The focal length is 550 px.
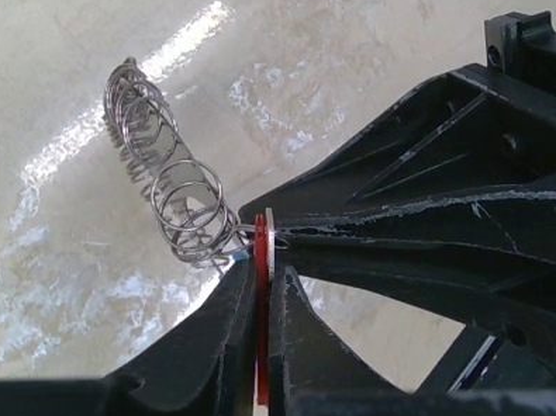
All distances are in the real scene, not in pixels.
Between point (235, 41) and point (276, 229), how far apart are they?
0.929 ft

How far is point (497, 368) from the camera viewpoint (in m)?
0.497

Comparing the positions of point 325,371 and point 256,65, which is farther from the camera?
point 256,65

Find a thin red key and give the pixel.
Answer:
(259, 323)

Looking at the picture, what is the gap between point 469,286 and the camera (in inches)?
5.56

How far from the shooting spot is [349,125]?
444mm

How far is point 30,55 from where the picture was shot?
1.192 feet

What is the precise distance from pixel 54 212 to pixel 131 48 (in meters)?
0.126

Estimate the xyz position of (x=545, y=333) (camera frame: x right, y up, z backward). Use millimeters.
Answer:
(65, -31, -132)

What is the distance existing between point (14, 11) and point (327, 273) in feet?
1.018

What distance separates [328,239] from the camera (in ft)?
0.509

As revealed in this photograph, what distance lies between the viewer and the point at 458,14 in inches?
18.71

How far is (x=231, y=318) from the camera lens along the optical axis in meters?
0.101

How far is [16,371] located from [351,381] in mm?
356

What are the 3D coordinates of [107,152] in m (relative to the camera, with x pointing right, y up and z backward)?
(-0.118, 0.039, -0.382)

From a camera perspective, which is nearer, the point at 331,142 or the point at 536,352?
the point at 536,352

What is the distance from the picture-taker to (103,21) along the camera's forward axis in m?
0.378

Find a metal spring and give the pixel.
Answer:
(166, 183)

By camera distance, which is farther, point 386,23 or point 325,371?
point 386,23
